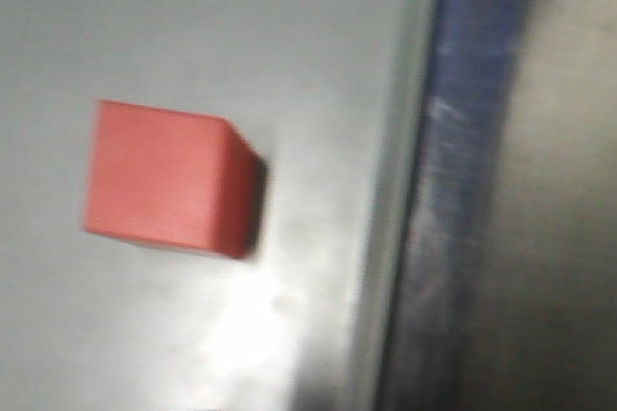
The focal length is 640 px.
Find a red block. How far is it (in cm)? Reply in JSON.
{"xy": [173, 174], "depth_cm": 16.6}
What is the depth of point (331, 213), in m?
0.20
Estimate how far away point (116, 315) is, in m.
0.20
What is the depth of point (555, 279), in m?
0.20
